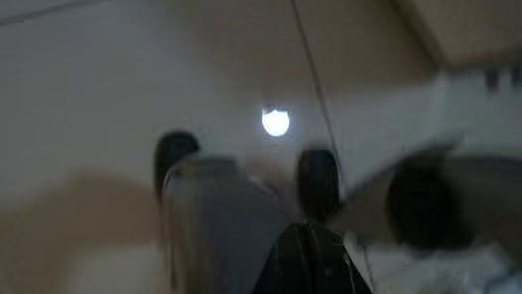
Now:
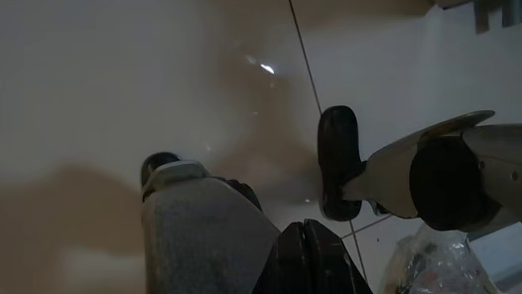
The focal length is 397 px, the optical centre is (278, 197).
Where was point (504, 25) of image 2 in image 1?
[513, 87]
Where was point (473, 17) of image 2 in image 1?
[484, 80]
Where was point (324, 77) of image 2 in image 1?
[345, 138]
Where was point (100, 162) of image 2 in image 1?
[136, 220]
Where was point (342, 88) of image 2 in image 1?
[363, 148]
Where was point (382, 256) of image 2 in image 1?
out of view
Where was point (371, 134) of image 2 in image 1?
hidden
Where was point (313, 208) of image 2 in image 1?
hidden
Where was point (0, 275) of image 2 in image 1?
out of view
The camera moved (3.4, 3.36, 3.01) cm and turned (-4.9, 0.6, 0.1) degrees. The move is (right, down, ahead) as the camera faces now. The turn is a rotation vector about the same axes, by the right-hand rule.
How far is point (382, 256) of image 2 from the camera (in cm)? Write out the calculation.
In image 1: out of view, so can't triangulate
Depth ≈ 72.8 cm
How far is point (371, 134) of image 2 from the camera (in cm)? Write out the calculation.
In image 1: hidden, so can't triangulate
Depth ≈ 68.2 cm
